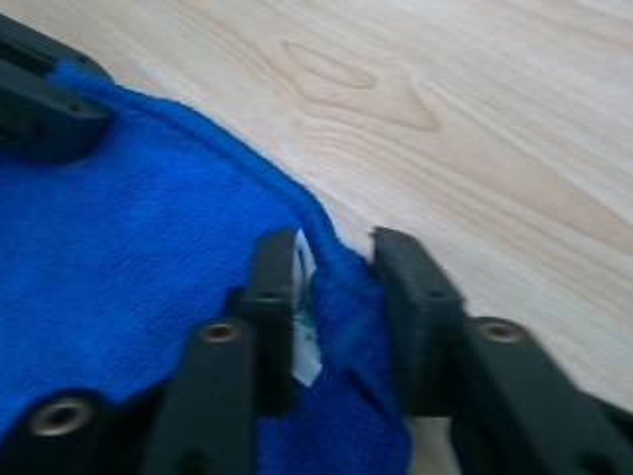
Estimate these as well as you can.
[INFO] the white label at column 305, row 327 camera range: 88mm
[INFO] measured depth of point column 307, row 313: 90mm
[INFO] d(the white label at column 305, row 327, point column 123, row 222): 53mm
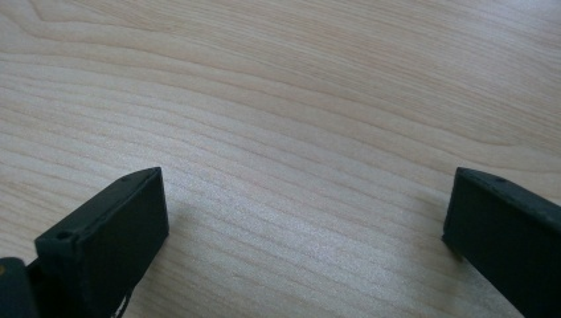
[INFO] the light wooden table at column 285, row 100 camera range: 121mm
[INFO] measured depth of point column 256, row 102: 120mm
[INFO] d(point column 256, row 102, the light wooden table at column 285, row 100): 12mm
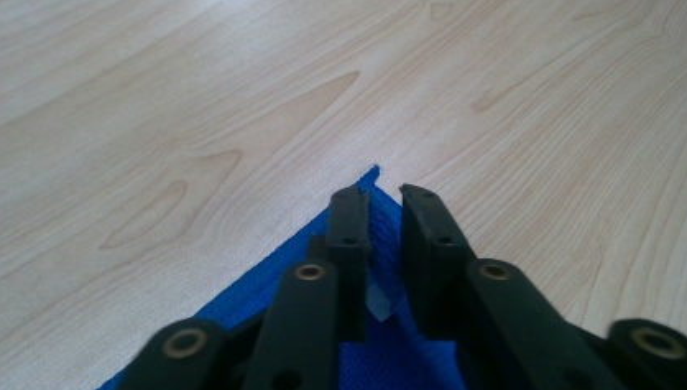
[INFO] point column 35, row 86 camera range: 144mm
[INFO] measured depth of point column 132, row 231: 131mm
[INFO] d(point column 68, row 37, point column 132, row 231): 96mm
